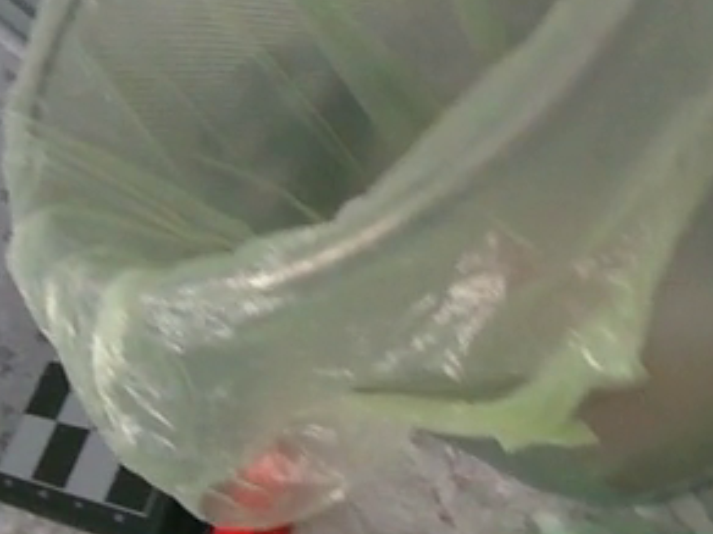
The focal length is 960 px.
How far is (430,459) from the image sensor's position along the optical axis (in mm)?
521

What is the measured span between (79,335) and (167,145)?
0.148 metres

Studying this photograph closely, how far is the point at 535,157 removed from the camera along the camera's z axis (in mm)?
210

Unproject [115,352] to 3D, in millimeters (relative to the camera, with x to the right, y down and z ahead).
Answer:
(-61, 22, 250)

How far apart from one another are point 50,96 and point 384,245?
0.196 meters

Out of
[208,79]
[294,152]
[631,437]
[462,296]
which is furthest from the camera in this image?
[294,152]

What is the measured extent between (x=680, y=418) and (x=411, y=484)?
19.8 cm

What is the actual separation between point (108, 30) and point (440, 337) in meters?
0.222

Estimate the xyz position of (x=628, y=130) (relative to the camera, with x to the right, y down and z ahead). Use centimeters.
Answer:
(6.4, -3.2, 21.8)

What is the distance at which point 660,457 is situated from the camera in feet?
1.269

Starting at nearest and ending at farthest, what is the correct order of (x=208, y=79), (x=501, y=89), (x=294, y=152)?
(x=501, y=89) < (x=208, y=79) < (x=294, y=152)

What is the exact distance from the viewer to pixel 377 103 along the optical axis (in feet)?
1.604

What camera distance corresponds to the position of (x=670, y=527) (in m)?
0.429

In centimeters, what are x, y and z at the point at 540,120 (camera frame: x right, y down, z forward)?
(4.0, -3.2, 20.5)

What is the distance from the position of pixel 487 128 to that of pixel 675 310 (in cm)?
12.6

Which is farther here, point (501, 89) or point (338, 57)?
point (338, 57)

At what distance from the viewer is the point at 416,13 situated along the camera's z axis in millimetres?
462

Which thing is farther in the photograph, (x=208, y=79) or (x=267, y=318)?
(x=208, y=79)

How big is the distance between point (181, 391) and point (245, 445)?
25 millimetres

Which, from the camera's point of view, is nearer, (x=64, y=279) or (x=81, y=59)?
(x=64, y=279)

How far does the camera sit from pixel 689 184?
0.240 metres

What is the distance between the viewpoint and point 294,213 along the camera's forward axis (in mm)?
454

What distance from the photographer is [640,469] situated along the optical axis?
400 mm
